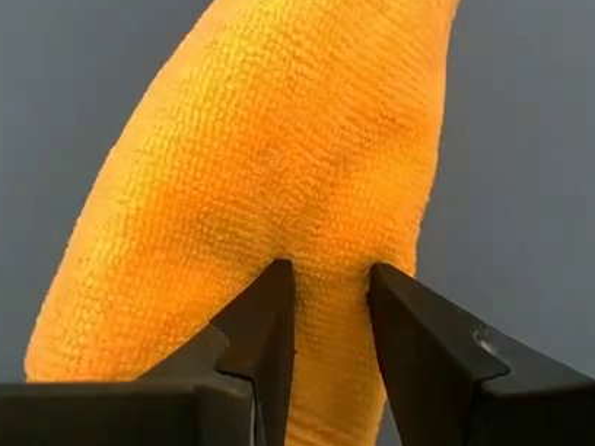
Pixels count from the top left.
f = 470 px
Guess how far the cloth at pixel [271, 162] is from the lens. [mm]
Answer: Roughly 102 mm.
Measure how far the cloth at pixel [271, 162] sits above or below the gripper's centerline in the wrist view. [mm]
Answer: Up: 29 mm.
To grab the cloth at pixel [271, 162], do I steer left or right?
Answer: Left.
